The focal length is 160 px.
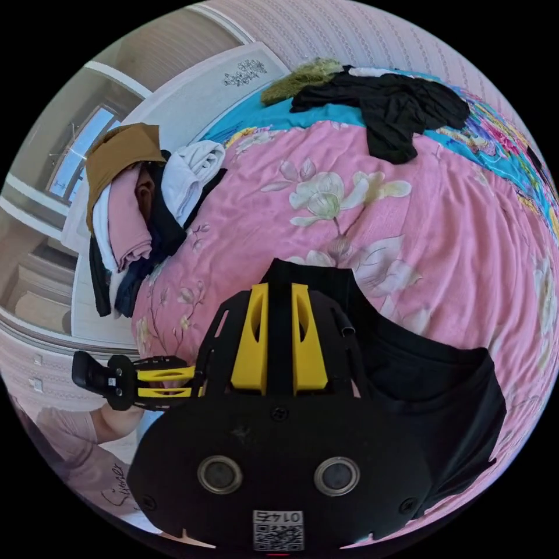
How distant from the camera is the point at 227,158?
1.033ft

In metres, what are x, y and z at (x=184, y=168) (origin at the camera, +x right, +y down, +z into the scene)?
(-0.181, -0.219, 0.226)

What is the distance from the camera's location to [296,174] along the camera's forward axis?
7.68 inches

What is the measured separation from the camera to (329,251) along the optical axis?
0.525ft

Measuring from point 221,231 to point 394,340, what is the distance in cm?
26.4

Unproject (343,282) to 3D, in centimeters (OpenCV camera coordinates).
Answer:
(5.4, -0.3, 13.7)

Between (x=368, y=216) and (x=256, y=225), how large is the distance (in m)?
0.139

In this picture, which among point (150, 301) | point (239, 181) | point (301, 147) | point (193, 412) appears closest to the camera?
point (193, 412)

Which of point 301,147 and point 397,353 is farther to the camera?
point 301,147

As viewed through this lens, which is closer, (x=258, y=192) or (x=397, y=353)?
(x=397, y=353)

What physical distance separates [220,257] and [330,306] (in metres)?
0.185

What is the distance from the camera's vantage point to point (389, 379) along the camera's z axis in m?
0.104

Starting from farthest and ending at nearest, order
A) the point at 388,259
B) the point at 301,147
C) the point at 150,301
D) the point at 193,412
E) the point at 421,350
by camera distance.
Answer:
the point at 150,301, the point at 301,147, the point at 388,259, the point at 421,350, the point at 193,412

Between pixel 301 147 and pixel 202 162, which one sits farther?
pixel 202 162

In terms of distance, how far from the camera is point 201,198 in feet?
0.998

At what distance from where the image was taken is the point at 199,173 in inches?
10.82

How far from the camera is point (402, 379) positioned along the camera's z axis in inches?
3.93

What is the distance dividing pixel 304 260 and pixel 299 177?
0.121 m

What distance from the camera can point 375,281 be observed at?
13.3cm

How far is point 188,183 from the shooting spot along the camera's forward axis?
0.749 feet

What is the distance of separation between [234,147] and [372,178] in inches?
14.86

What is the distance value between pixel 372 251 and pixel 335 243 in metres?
0.038

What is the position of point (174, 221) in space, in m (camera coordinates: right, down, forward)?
(-0.207, -0.124, 0.263)
